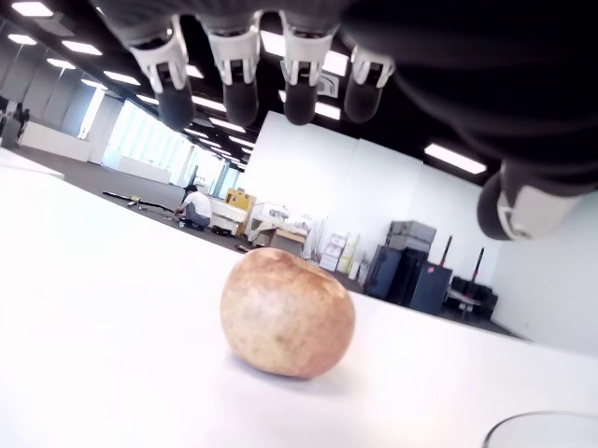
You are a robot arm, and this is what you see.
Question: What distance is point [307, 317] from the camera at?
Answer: 20.6 cm

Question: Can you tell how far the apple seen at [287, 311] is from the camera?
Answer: 20.6 cm

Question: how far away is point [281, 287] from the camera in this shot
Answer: 21.2 cm

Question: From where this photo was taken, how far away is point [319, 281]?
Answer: 22.3 cm

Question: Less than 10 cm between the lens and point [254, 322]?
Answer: no

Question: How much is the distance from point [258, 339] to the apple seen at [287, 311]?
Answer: 2.3 cm

